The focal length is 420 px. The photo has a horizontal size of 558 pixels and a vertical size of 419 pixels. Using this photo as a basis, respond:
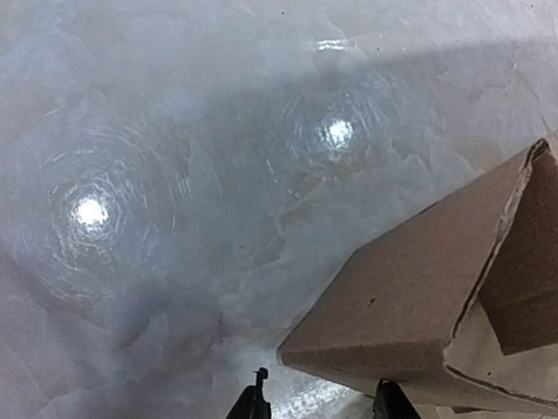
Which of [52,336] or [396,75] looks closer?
[52,336]

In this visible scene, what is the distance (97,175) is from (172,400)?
8.0 centimetres

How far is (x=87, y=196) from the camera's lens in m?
0.129

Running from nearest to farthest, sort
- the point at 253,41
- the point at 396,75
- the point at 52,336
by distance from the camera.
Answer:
the point at 52,336 → the point at 253,41 → the point at 396,75

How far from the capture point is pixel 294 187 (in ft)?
0.514

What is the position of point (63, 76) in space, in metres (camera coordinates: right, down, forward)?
(-0.079, -0.047, 0.132)

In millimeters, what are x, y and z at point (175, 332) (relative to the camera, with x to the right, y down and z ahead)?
(-35, 41, 133)

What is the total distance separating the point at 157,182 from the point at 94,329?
54 millimetres

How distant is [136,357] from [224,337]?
0.102 feet

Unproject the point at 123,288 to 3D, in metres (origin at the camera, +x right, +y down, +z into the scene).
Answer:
(-0.051, 0.026, 0.129)

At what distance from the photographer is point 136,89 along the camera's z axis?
5.55 inches

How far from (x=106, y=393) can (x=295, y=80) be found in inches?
5.43

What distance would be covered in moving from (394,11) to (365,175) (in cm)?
9.5

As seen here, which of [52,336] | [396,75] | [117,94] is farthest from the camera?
[396,75]

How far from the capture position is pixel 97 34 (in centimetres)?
13.8

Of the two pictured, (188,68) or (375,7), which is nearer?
(188,68)

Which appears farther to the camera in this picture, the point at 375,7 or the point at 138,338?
the point at 375,7

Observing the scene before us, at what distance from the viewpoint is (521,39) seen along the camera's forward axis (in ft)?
0.773

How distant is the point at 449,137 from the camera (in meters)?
0.191

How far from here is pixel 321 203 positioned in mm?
159

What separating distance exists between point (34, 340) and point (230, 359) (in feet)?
0.221

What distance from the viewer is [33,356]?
0.375ft

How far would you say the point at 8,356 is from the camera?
11.1cm
